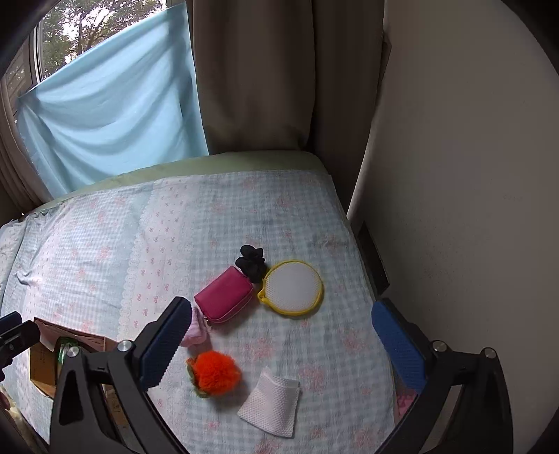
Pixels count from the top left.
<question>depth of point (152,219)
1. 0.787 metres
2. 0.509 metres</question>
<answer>2. 0.509 metres</answer>
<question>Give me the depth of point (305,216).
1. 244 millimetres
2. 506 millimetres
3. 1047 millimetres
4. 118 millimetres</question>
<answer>2. 506 millimetres</answer>
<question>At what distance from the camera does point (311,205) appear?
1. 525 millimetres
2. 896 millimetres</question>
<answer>1. 525 millimetres</answer>
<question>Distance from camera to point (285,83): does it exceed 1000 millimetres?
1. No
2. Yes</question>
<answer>1. No</answer>
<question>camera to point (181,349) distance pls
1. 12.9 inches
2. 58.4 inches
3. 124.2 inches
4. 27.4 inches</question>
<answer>1. 12.9 inches</answer>
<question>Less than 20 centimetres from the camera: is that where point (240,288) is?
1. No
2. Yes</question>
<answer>1. No</answer>
